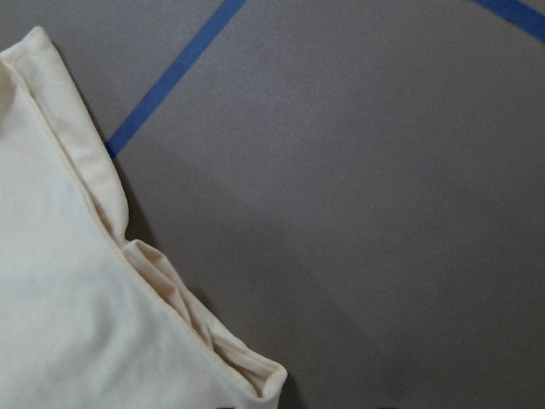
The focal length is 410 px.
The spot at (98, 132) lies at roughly 21.8 cm from the camera.
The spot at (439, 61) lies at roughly 17.8 cm from the camera.
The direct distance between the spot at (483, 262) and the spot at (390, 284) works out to 3.6 cm.
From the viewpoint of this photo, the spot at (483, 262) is 16.1 cm away.
